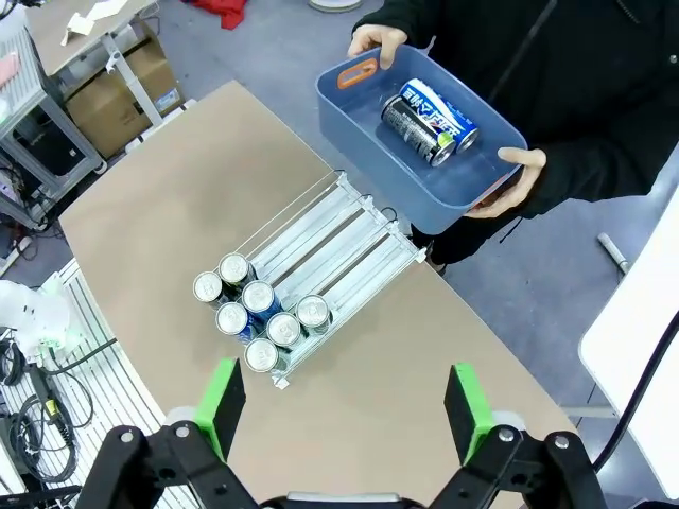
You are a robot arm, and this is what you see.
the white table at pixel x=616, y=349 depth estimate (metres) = 0.690
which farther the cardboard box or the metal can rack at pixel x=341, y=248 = cardboard box
